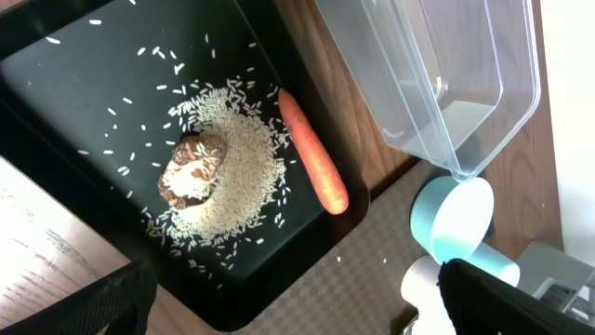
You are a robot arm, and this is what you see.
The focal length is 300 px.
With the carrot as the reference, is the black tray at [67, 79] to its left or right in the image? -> left
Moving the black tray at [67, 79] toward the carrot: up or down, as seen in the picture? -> down
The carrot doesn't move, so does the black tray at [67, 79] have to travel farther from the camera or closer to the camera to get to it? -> farther
